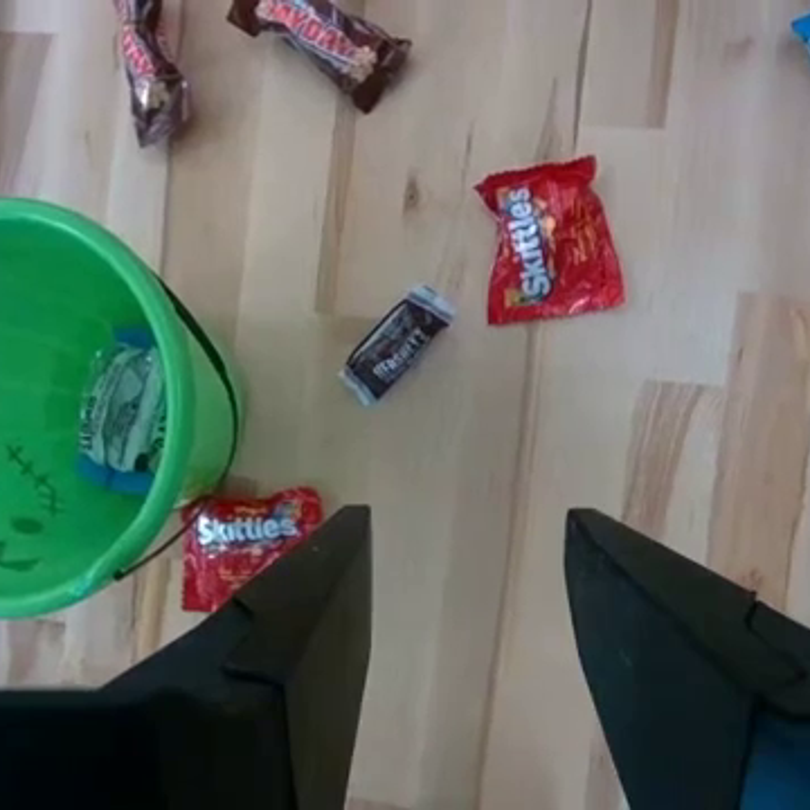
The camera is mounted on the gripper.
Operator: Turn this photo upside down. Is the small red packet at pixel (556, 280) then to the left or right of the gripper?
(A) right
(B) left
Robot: B
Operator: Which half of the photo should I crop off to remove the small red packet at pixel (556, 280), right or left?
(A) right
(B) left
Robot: A
